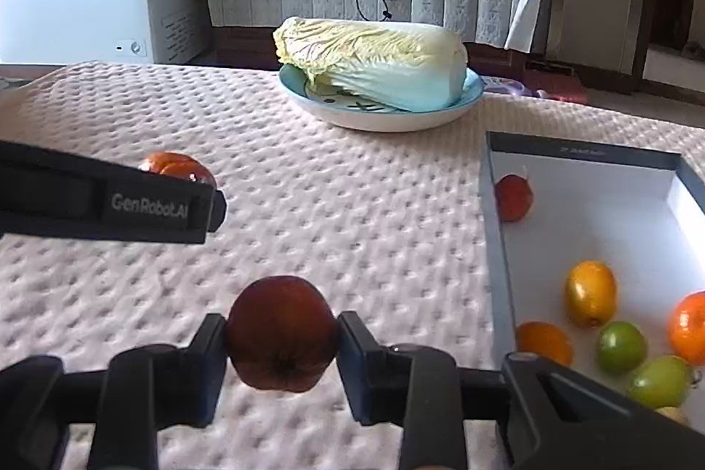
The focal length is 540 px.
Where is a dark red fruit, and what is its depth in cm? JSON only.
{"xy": [281, 342], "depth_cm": 11.8}
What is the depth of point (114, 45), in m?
1.922
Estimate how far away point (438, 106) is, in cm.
47.7
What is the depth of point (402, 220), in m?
0.362
